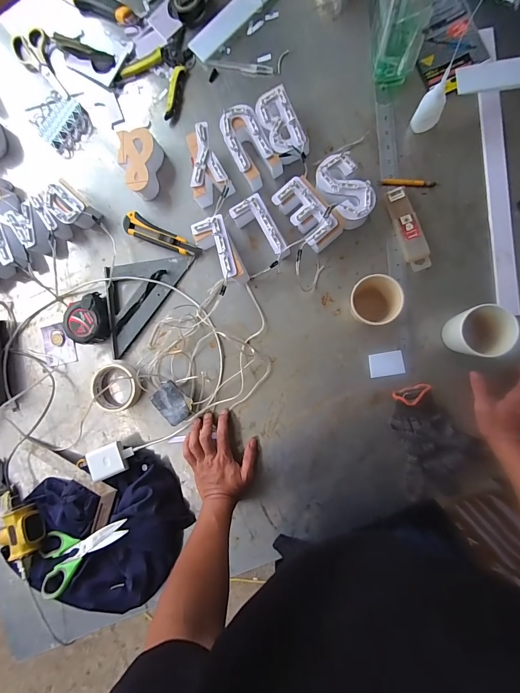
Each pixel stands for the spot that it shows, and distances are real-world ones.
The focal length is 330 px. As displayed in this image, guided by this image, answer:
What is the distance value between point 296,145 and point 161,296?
13.98 inches

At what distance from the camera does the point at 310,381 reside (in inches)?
22.64

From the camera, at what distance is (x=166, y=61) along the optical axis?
0.636 m

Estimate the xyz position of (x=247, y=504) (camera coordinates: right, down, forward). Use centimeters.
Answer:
(-2.3, 28.5, 59.3)

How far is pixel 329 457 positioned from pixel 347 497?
7.1 centimetres

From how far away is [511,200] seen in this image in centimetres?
53.8

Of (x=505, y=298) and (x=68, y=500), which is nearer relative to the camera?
(x=505, y=298)

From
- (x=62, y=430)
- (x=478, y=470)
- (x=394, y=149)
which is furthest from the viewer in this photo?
(x=62, y=430)

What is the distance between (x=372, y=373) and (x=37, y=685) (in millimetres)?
2235

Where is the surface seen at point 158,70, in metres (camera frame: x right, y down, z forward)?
(-0.198, -0.538, 0.641)

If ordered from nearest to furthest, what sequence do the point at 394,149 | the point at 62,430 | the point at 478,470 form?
1. the point at 478,470
2. the point at 394,149
3. the point at 62,430

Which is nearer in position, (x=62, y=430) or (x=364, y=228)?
(x=364, y=228)

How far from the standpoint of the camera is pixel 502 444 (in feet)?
1.617

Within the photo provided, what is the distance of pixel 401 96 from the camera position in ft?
1.909

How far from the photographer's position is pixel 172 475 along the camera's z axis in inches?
24.17

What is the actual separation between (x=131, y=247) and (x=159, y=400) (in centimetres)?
31.1

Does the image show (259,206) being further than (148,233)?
No

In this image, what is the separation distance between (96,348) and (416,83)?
2.485ft

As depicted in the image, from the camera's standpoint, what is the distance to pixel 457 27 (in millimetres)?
558

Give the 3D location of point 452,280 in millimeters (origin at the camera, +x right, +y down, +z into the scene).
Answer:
(322, -110, 550)

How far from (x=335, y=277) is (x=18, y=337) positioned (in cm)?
64.8

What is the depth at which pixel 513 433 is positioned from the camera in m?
0.497

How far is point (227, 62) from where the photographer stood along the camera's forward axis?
0.621 meters
